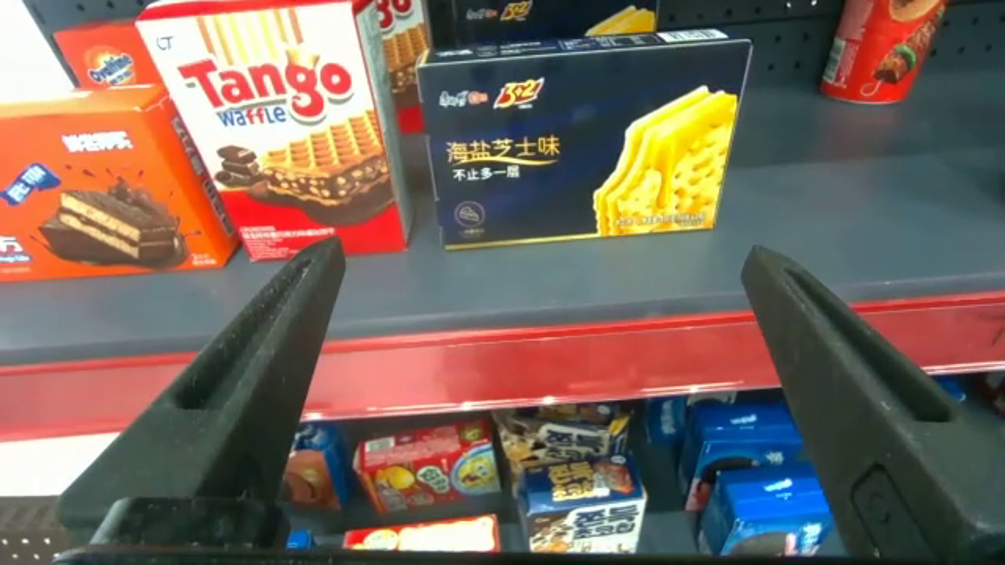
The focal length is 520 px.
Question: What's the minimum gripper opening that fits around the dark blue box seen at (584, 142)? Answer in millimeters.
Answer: 97

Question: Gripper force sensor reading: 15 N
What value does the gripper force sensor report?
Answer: 15 N

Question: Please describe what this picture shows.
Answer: The picture shows boxes of packaged snacks arranged on two store shelves, with the dark fingers of a gripper visible in the foreground.

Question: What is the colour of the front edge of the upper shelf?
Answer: Red

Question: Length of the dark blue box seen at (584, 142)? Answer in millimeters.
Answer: 149

